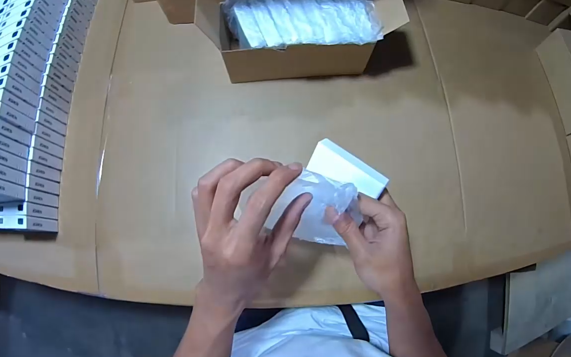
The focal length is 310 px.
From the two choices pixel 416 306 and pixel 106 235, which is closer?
pixel 416 306

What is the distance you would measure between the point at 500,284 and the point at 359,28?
1354 millimetres

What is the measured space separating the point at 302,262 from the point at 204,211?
0.692 feet

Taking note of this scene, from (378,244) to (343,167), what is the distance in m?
0.087

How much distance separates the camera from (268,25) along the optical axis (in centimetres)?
38.3

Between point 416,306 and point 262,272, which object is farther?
point 416,306

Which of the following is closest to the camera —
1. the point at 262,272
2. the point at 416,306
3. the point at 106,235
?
the point at 262,272

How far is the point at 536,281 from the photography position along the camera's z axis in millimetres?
992

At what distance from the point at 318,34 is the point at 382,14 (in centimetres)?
9.9

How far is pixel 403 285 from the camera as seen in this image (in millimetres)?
285

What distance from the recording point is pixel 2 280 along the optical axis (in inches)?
42.62

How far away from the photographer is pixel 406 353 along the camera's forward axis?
1.009 feet

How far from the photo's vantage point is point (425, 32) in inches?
19.41

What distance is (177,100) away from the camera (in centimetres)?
47.2

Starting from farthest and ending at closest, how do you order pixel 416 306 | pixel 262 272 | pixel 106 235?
pixel 106 235 → pixel 416 306 → pixel 262 272

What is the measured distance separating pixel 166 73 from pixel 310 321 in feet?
1.567

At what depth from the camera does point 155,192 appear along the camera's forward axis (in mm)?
439

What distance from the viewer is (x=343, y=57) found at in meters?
0.456

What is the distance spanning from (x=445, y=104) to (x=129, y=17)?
63.0 cm

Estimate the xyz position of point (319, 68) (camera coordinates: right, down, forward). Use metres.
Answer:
(0.055, -0.172, 0.460)

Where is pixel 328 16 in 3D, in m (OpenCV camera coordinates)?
(0.063, -0.224, 0.383)

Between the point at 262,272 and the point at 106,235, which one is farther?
the point at 106,235

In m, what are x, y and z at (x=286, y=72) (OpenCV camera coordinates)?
(0.002, -0.165, 0.461)
